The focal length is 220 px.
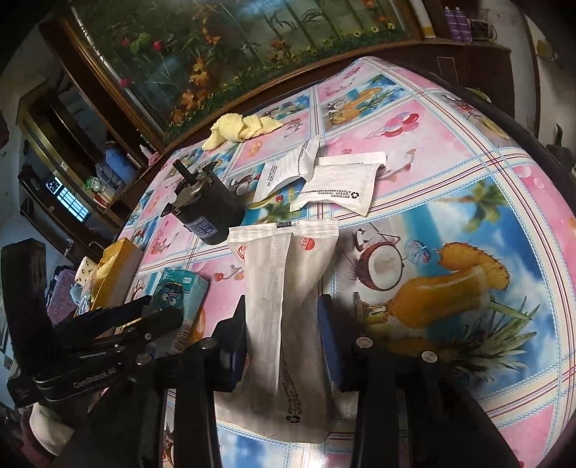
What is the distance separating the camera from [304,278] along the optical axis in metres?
0.12

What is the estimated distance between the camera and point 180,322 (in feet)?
0.52

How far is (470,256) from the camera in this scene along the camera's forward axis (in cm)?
9.0

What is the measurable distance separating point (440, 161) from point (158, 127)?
168.5 cm

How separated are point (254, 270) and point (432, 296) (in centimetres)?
9.6

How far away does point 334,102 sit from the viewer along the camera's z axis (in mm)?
307

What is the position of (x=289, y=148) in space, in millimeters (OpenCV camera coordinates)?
(5, -126, 276)

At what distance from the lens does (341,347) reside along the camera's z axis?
0.07m

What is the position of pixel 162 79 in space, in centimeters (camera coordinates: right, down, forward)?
(-77.4, -103.7, 94.3)

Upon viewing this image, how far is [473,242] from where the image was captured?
92 millimetres

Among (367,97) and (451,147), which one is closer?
(451,147)

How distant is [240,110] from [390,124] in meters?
1.16

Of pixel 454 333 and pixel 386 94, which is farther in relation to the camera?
pixel 386 94

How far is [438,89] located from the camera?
0.17 meters

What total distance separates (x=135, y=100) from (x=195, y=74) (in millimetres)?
531

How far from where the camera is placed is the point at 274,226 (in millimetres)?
142

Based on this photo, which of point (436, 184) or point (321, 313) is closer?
point (321, 313)
